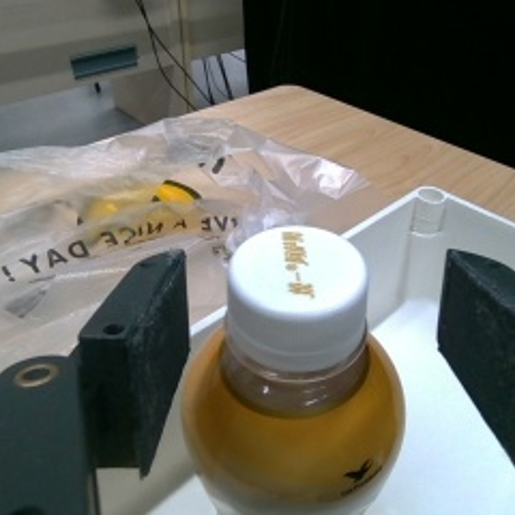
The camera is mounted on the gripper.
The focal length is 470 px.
Moving the ribbed white screw cap at pixel (295, 316) toward the bottle: up or down, as seen in the picture? down
Quick check: is the ribbed white screw cap at pixel (295, 316) too wide for fingers that open to 2 inches? True or false? false
